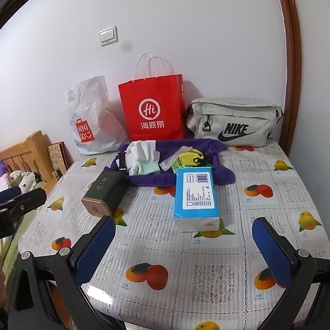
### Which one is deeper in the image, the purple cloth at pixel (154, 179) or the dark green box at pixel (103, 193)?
the purple cloth

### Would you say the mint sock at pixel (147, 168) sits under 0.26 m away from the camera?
no

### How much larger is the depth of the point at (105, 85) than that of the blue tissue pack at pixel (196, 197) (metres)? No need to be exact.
0.23 m

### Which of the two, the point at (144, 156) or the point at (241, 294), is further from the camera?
the point at (144, 156)

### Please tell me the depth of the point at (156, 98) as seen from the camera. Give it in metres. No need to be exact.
0.56 m

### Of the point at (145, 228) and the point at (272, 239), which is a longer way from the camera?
the point at (145, 228)

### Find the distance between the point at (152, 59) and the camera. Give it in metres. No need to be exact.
0.58 m

